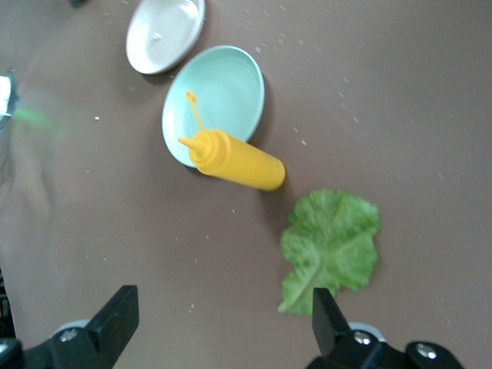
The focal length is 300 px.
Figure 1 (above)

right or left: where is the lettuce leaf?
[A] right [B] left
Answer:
[A] right
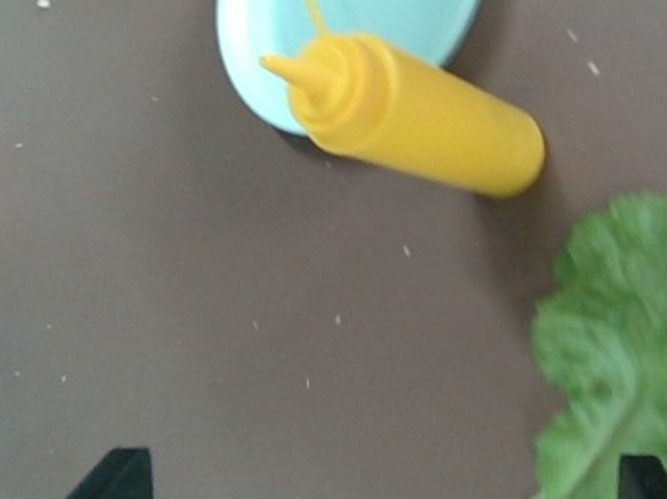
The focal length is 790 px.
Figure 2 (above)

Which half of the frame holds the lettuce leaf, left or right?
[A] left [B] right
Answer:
[B] right
